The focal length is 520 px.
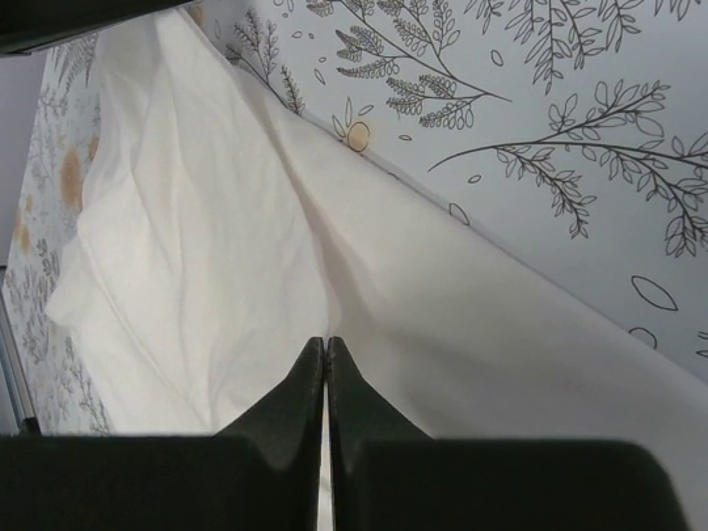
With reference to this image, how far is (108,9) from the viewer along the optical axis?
0.191m

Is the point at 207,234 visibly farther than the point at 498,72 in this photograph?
Yes

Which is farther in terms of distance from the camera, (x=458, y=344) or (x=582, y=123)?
(x=458, y=344)

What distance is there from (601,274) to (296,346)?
109 mm

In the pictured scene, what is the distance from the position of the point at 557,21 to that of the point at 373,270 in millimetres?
88

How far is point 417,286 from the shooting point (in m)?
0.162

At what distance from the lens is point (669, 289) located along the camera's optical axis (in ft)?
0.385

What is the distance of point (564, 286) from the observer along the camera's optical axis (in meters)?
0.133

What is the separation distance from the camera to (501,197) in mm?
146

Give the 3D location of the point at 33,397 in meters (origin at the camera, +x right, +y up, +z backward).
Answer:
(-0.309, -0.128, -0.475)

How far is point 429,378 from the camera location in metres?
0.159

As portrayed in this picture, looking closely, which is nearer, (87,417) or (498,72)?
(498,72)

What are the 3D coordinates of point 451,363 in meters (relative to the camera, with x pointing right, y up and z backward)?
(0.029, -0.029, -0.153)

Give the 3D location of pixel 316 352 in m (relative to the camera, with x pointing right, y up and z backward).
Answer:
(-0.010, -0.022, -0.130)

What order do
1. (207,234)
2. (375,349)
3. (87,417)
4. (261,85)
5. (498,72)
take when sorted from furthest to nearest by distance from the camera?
(87,417) → (207,234) → (261,85) → (375,349) → (498,72)

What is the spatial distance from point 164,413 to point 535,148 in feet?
0.744

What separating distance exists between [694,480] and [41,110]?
520 mm

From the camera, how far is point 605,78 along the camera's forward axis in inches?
5.02

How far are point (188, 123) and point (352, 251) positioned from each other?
11.4 cm

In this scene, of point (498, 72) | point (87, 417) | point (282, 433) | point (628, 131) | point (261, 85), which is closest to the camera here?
point (282, 433)

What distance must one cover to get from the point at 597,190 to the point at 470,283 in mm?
41

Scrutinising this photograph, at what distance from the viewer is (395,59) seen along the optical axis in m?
0.172

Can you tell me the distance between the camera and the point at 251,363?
8.40 inches
